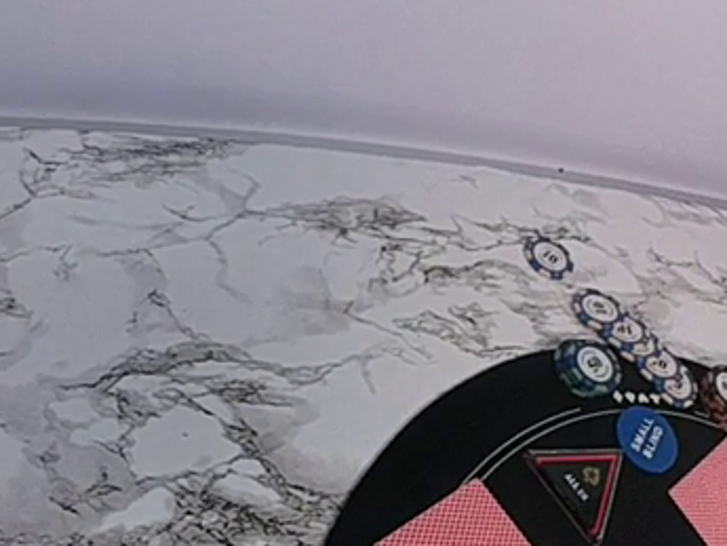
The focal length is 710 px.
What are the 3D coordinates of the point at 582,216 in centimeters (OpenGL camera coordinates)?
(18.1, 4.8, -57.0)

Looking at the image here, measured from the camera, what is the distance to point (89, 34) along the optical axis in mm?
456

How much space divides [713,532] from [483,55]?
0.38 meters

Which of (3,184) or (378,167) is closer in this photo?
(3,184)

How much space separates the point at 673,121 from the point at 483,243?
0.774ft

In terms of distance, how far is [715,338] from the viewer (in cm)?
52.1

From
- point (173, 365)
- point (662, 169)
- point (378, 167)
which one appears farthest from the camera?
point (662, 169)

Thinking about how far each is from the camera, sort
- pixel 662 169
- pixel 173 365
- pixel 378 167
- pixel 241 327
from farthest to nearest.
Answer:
pixel 662 169, pixel 378 167, pixel 241 327, pixel 173 365

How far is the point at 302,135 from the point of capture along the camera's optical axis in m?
0.55

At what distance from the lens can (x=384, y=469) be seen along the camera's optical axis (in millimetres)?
377

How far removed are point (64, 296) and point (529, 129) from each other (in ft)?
1.28

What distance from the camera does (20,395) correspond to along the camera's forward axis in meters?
0.35

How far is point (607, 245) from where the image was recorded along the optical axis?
0.55 metres

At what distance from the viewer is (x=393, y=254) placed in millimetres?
484

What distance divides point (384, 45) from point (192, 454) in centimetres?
31.6

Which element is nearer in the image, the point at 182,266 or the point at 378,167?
the point at 182,266

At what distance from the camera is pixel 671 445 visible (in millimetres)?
434

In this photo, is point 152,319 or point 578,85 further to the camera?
point 578,85

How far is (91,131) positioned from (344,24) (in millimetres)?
198

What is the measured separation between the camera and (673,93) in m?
0.56

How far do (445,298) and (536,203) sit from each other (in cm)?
14.4

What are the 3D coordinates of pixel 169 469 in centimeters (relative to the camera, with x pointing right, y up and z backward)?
(-10.0, -10.0, -34.7)

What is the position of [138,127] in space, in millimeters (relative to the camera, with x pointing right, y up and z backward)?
(-166, 108, -501)
